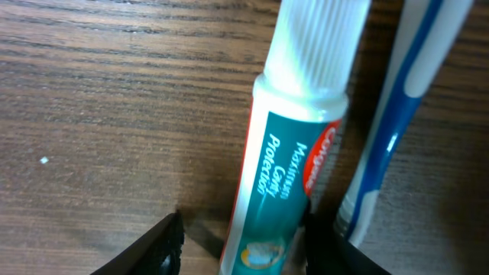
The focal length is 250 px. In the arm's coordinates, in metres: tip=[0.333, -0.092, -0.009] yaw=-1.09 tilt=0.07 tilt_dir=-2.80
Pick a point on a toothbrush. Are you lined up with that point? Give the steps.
Toothbrush: at (433, 17)
Going straight down, the gripper lands at: (242, 225)
Offset right in the picture ≈ 0.041 m
Offset up in the picture ≈ 0.074 m
Picture right, in the arm's axes = (cos(yaw), sin(yaw)) = (cos(-1.09), sin(-1.09)) = (0.462, -0.887)
Picture up, in the arm's axes = (-sin(yaw), cos(yaw)) = (0.887, 0.462)
Move = offset right × picture right + offset up × picture up = 0.041 × (0.462, -0.887) + 0.074 × (0.887, 0.462) = (0.085, -0.002) m
Goal = tip + move = (0.333, -0.092) + (0.085, -0.002) = (0.418, -0.094) m
Distance to move = √(0.085² + (-0.002)²) = 0.085 m
Lined up (within 0.02 m)? 0.085 ≥ 0.02, so no
